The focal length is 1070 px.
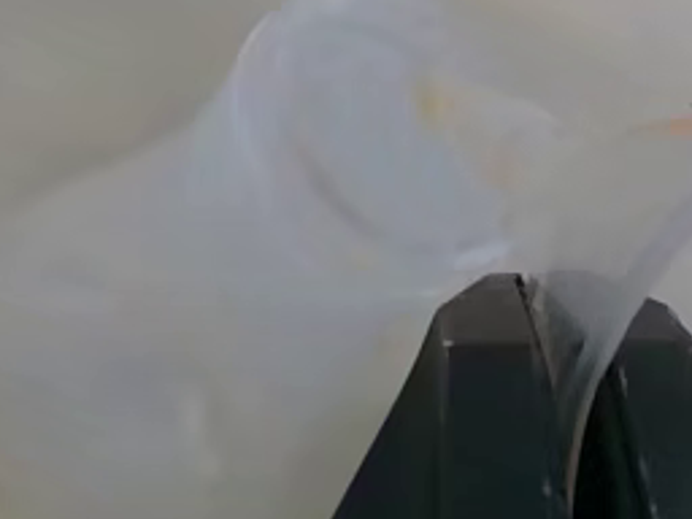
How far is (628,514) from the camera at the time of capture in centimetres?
6.4

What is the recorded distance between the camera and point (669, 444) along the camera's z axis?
67mm

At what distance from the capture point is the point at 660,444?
67 millimetres

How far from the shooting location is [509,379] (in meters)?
0.072

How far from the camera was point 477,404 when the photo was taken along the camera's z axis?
7.0 cm

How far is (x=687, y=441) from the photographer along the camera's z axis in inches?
2.64

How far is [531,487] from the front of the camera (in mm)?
64
